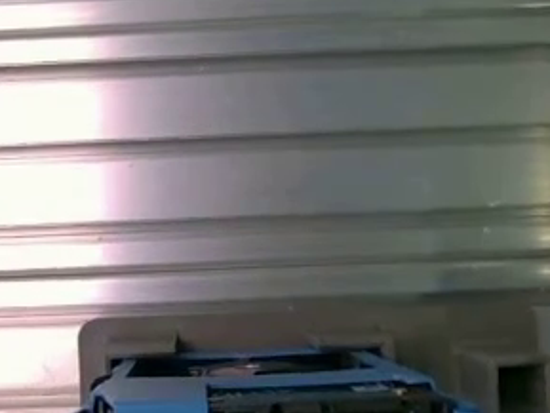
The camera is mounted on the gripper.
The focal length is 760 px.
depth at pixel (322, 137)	15 inches
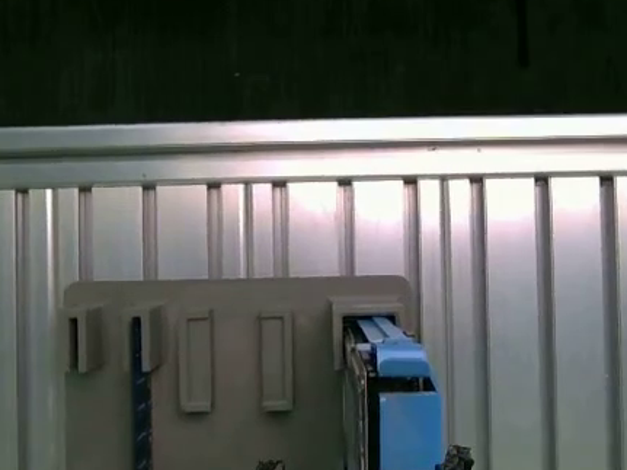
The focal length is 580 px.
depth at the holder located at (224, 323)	13 inches
